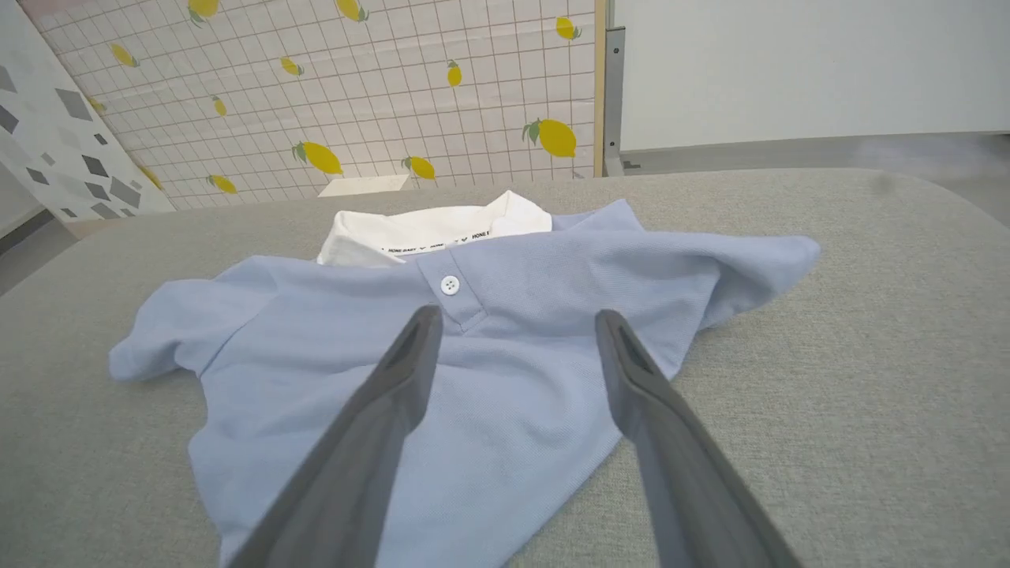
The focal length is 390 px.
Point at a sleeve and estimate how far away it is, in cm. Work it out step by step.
Pixel: (194, 312)
Opposite edges: (133, 379), (245, 261)
Size in the image = √((245 − 133)² + (379 − 261)²) = 163 px
Physical size ≈ 11.6 cm
Distance = focal length × physical size / size in the image = 390 × 11.6 / 163 = 27.8 cm
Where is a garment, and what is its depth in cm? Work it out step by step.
Pixel: (369, 239)
Opposite edges: (324, 243), (550, 216)
Size in the image = √((550 − 324)² + (243 − 216)²) = 228 px
Physical size ≈ 19.4 cm
Distance = focal length × physical size / size in the image = 390 × 19.4 / 228 = 33.2 cm
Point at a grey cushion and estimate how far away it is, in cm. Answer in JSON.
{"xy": [843, 387], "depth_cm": 20.6}
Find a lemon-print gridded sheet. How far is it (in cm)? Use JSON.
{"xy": [268, 97], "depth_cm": 88.0}
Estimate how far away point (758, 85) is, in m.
0.890
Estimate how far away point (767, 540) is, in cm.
5.3
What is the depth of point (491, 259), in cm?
24.5
